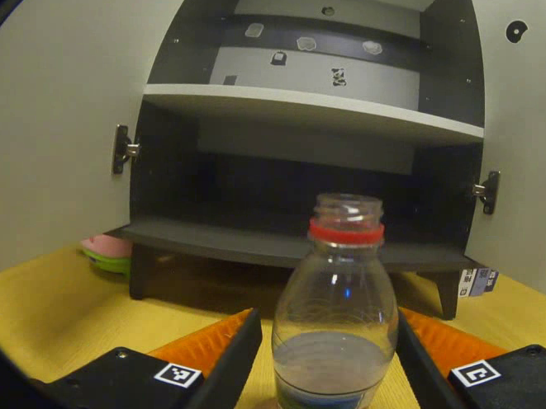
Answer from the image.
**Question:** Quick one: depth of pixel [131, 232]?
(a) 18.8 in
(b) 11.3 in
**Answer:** b

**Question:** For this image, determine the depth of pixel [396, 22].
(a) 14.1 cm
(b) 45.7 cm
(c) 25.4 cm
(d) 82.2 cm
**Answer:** b

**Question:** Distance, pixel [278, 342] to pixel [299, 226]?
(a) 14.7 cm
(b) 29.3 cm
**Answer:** b

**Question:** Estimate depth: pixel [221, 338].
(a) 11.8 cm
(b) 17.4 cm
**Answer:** a

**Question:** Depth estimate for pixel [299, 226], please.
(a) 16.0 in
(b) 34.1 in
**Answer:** a

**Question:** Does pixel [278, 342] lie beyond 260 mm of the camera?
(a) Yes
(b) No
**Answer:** b

